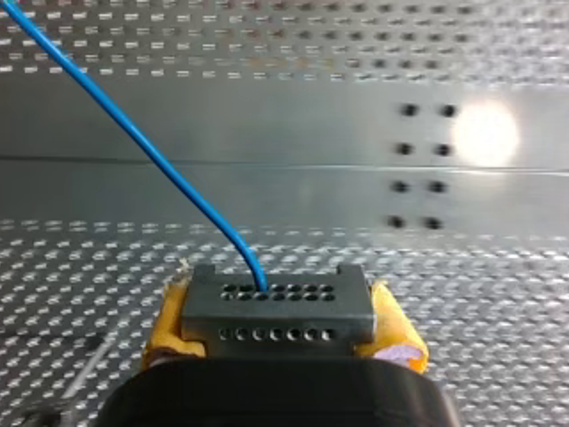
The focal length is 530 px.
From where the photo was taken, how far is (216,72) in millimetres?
420

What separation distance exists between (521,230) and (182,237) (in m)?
0.282

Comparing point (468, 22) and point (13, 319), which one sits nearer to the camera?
point (468, 22)

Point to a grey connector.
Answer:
(276, 308)

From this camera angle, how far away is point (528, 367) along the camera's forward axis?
0.476 m

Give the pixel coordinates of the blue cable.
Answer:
(159, 161)

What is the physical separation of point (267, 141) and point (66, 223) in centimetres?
18.1

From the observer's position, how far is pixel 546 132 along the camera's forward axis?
43.3cm

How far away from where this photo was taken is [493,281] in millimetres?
459

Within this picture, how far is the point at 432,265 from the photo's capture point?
1.495 feet

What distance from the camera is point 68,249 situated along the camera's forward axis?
448 millimetres

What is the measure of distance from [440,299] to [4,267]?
373 mm

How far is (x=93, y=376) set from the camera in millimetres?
472

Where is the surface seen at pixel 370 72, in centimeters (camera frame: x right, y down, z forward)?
(6.7, -11.0, 42.1)

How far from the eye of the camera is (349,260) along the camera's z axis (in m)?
0.453

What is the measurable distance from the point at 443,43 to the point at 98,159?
28.6 centimetres

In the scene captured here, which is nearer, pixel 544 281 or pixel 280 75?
pixel 280 75

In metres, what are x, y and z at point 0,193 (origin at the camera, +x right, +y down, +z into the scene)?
(-0.234, -0.017, 0.438)
